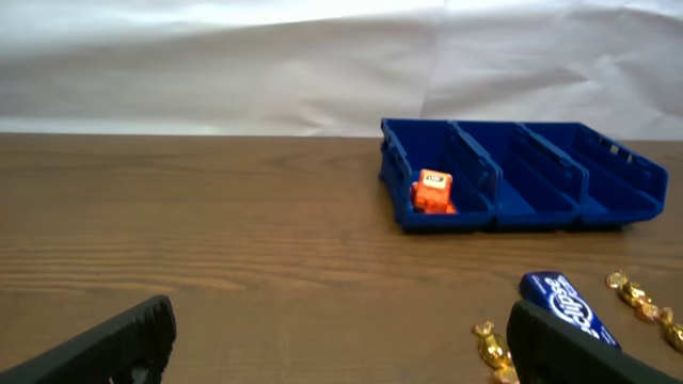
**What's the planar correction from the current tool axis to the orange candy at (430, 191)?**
Right: 3.6 in; down: 3.9 in

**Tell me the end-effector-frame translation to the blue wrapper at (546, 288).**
Right: 6.9 in; down: 5.3 in; forward: 6.8 in

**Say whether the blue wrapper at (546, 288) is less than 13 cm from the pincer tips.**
Nope

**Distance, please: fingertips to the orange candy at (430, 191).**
12.4 in

